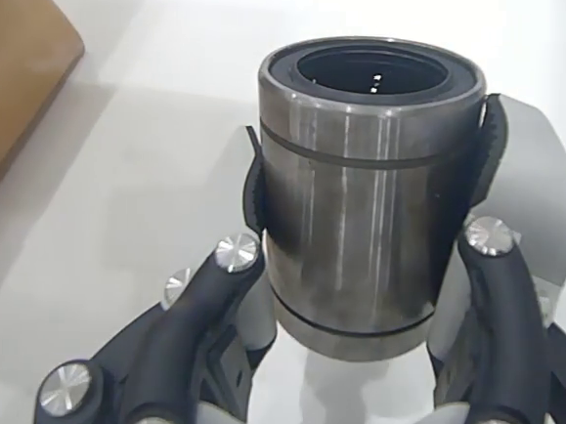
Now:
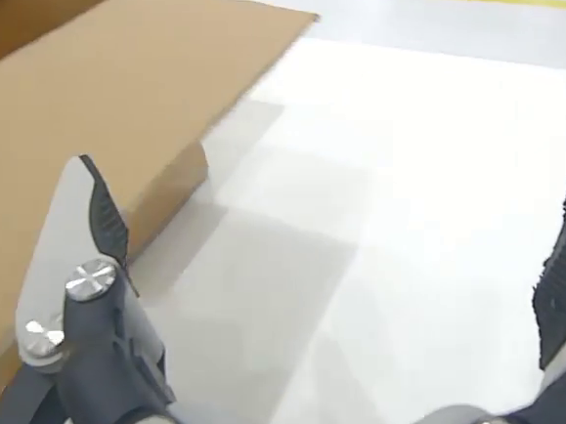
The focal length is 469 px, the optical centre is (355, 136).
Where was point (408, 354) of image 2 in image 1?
hidden
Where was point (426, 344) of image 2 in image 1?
hidden
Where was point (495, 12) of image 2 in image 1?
out of view
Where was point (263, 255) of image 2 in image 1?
[163, 133]
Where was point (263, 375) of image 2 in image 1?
[177, 274]
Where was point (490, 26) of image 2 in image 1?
out of view
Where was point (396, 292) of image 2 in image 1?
hidden
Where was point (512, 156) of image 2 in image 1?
out of view
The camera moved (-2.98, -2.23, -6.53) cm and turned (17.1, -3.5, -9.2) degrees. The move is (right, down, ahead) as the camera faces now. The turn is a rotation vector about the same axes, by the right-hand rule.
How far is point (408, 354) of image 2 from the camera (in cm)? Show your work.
Same point in image 1: hidden, so can't triangulate
Depth ≈ 25.1 cm
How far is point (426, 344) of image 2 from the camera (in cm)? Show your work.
Same point in image 1: hidden, so can't triangulate
Depth ≈ 25.5 cm
